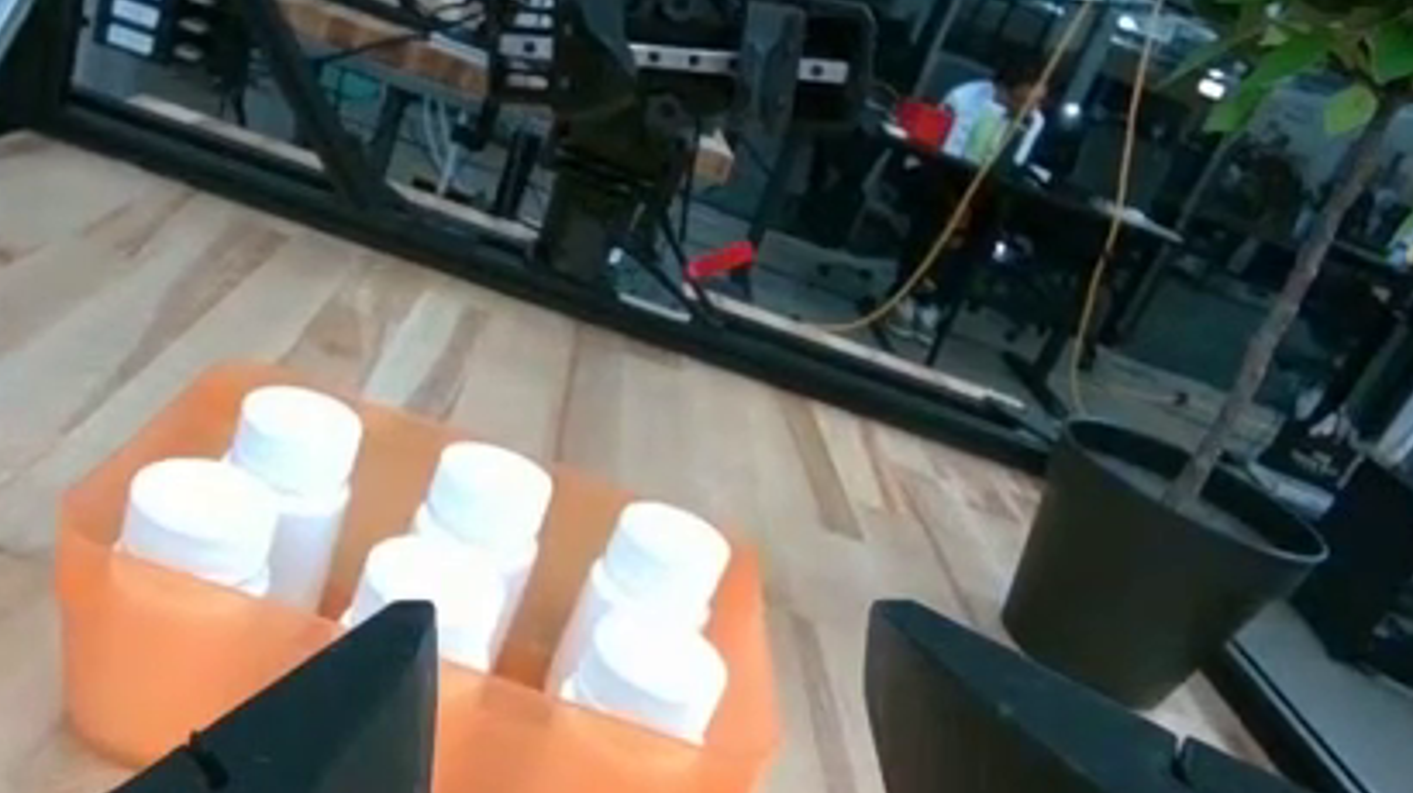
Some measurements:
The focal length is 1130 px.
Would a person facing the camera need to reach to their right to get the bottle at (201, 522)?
yes
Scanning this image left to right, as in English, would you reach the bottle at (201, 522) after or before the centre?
before
